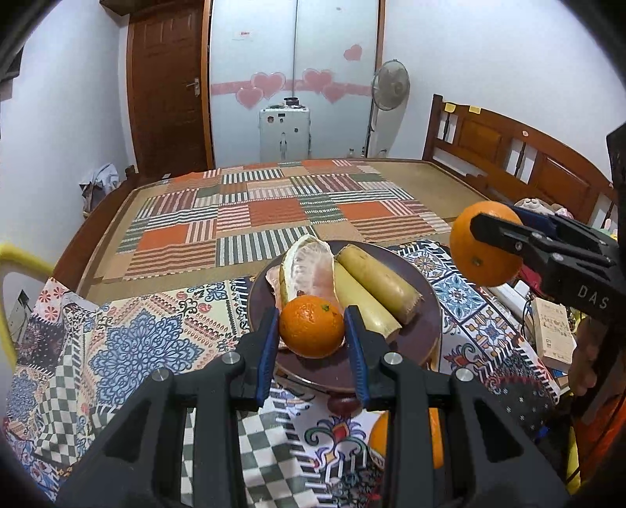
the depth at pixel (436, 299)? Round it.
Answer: About 0.23 m.
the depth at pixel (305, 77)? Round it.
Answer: About 1.62 m.
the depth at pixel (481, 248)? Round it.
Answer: About 0.13 m.
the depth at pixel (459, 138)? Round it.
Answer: About 1.19 m.
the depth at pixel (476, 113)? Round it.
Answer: About 1.00 m.
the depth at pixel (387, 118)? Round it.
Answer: About 1.76 m.
